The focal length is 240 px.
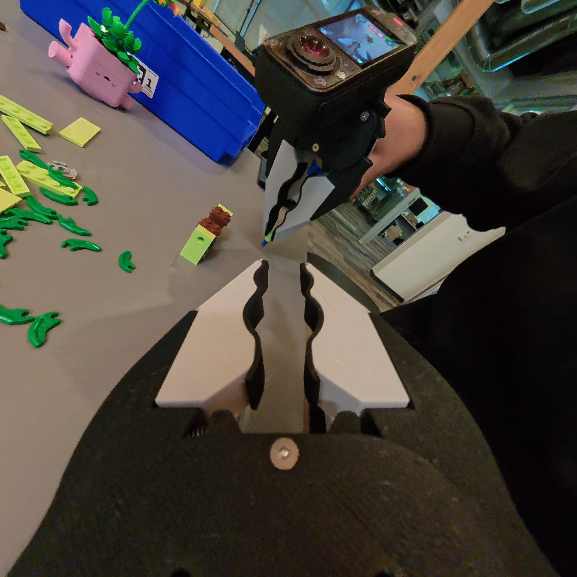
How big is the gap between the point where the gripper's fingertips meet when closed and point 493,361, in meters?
0.179

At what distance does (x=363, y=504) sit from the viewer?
43 millimetres

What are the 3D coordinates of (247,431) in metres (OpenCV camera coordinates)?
(-0.026, 0.089, 0.152)

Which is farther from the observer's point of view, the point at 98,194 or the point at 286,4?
the point at 286,4

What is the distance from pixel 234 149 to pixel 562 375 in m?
0.431

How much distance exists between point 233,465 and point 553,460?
0.648 feet

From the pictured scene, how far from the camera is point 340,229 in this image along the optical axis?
12.532ft

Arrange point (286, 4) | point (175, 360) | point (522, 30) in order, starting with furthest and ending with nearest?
point (286, 4), point (522, 30), point (175, 360)

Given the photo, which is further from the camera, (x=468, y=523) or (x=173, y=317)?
(x=173, y=317)

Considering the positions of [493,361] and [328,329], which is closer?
[328,329]

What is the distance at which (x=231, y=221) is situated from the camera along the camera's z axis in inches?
11.94

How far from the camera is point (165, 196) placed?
247 mm

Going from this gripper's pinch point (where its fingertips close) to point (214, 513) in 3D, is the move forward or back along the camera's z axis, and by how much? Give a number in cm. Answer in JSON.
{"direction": "back", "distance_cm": 11.0}

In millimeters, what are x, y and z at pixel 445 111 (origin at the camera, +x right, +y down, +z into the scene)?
(150, -169, 231)

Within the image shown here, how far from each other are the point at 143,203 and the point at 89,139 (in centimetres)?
7.7

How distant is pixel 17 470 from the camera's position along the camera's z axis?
8.8 cm

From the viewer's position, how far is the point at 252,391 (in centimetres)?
7.4

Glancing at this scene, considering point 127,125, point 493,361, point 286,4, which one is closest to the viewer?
point 493,361

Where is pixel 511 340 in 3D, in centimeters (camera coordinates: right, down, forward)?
(17.1, 4.0, 18.6)

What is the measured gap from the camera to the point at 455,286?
0.261 meters

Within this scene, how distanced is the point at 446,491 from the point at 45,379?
15.0 centimetres

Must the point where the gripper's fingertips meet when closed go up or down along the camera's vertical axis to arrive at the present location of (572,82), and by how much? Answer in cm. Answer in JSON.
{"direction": "up", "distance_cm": 195.4}

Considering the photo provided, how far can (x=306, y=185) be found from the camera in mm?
223

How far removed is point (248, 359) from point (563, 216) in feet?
0.989

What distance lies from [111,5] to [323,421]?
0.497 metres

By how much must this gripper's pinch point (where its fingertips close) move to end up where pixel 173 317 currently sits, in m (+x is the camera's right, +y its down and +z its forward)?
(-0.080, 0.035, 0.015)

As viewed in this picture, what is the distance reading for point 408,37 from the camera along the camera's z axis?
137 millimetres
